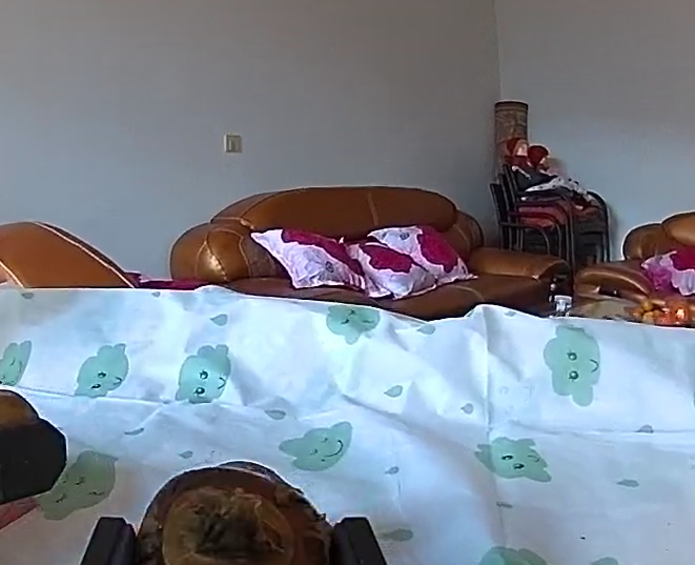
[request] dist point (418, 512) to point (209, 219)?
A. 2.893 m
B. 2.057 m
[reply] A. 2.893 m
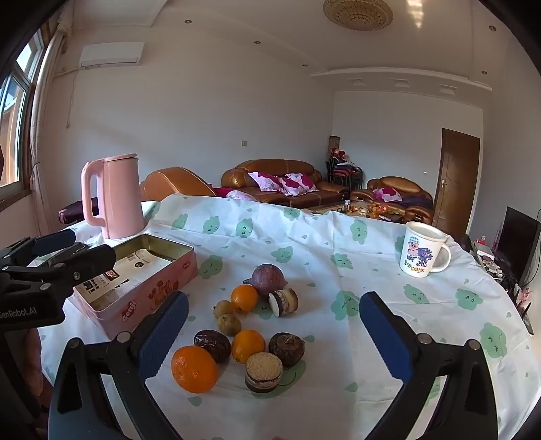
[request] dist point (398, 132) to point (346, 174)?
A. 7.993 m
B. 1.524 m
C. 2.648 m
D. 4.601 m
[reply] B. 1.524 m
